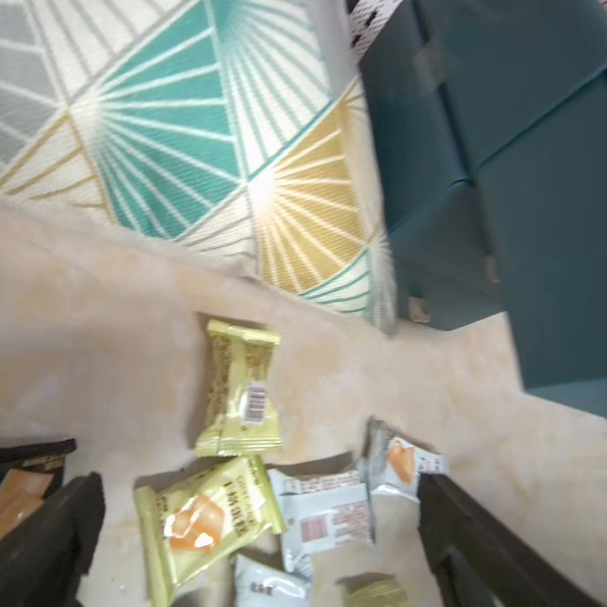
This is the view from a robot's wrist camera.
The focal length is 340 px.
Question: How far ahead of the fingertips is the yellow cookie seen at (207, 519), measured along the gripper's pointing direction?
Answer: 5.6 centimeters ahead.

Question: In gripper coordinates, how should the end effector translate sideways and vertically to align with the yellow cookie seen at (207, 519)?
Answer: You'd move 2.8 centimeters to the left and 10.0 centimeters down.

